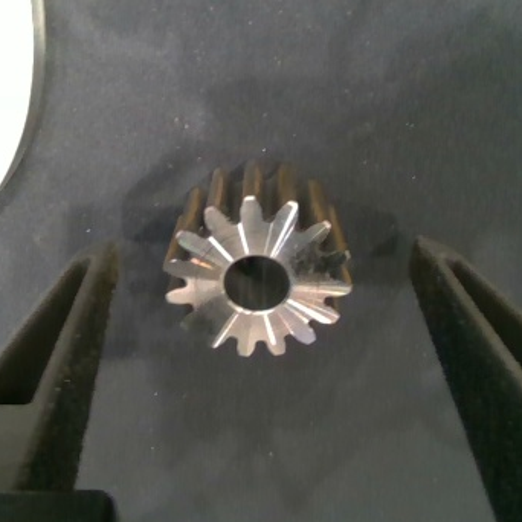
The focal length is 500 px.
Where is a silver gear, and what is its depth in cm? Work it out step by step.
Pixel: (257, 238)
Edges: (176, 303), (322, 254)
Size in pixels = sqrt((322 - 176)**2 + (303 - 254)**2) = 154 px
Actual size ~ 3.4 cm
Depth = focal length * actual size / size in pixels = 500 * 3.4 / 154 = 11.0 cm
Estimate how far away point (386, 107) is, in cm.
11.3
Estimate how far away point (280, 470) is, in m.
0.181
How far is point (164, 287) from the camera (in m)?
0.143
